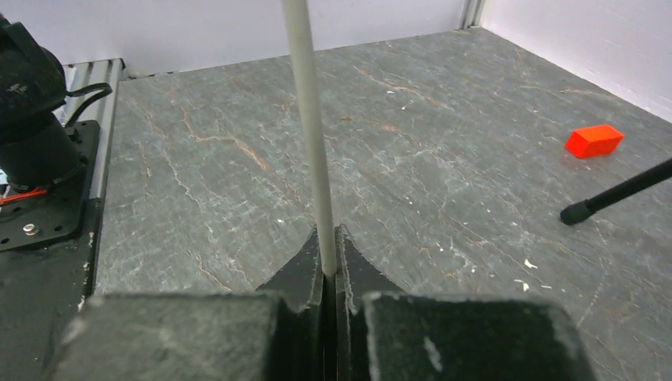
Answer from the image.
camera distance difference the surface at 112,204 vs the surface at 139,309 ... 0.311m
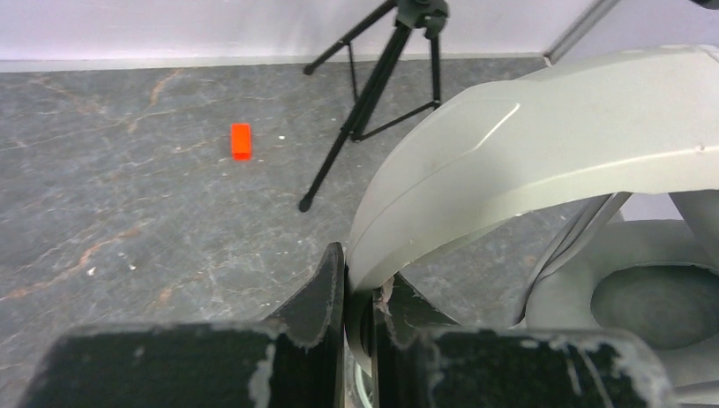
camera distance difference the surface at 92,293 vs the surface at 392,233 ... 0.395m
